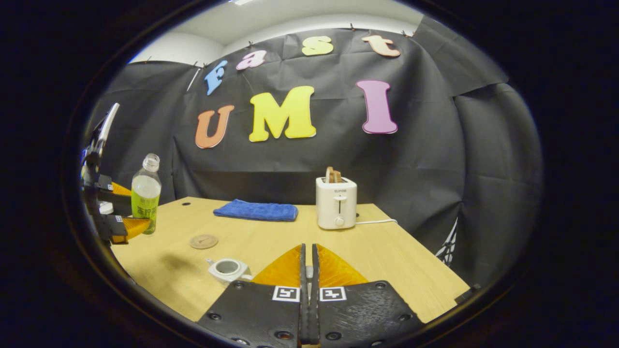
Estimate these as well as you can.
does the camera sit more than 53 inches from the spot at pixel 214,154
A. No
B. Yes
A
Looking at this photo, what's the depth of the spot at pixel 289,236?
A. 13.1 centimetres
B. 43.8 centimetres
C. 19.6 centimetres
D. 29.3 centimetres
B
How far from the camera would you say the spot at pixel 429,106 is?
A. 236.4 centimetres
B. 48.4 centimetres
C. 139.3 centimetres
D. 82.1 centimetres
B
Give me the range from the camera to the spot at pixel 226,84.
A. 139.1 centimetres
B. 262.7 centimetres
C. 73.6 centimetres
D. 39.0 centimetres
C
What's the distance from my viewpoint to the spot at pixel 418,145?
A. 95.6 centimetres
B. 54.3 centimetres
B
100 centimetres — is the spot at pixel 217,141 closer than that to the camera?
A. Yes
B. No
A
